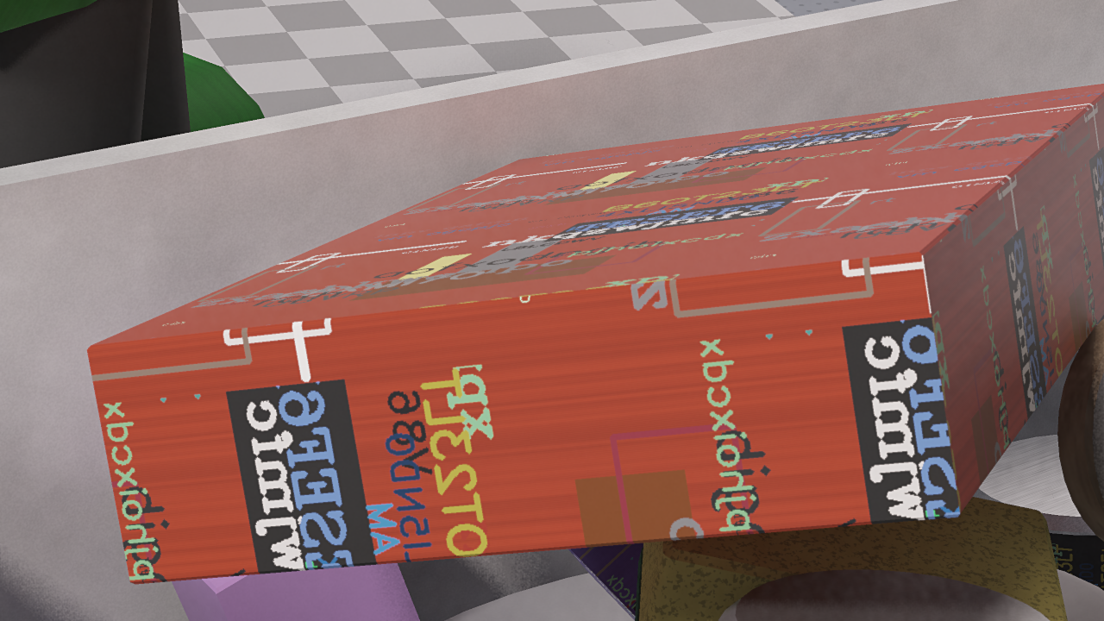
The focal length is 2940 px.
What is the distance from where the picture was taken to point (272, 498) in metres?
0.666

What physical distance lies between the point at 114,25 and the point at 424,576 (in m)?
0.219

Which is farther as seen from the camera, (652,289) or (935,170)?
(935,170)

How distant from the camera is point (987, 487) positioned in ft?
3.294

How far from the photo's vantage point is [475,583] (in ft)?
3.351

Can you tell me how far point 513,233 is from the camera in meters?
0.757

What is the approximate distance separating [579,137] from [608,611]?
15.8cm

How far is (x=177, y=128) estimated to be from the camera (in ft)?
3.396

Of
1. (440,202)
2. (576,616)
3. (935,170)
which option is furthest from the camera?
(576,616)

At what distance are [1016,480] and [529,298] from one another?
0.411 m

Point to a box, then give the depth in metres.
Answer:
(625, 348), 0.632 metres

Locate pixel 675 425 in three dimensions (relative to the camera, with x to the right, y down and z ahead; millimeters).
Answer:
(27, 25, 632)

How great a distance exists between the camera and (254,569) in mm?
670

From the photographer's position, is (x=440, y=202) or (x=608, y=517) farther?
(x=440, y=202)

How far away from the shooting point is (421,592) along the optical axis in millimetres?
1010

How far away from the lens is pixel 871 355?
0.615 meters

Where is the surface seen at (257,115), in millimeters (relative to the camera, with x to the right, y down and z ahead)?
(-111, -74, 1109)

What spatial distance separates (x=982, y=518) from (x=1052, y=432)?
37.9 centimetres
